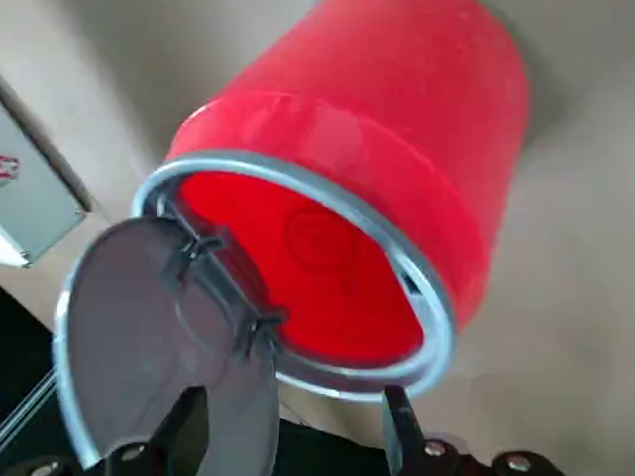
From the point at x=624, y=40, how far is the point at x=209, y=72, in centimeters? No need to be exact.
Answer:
approximately 32cm
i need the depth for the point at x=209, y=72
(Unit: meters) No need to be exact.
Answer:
approximately 0.41m
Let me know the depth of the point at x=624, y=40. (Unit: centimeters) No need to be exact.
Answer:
approximately 26cm
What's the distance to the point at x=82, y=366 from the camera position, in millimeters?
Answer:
approximately 171mm
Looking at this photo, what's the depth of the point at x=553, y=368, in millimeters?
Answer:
approximately 491mm
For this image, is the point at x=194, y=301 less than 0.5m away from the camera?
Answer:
yes
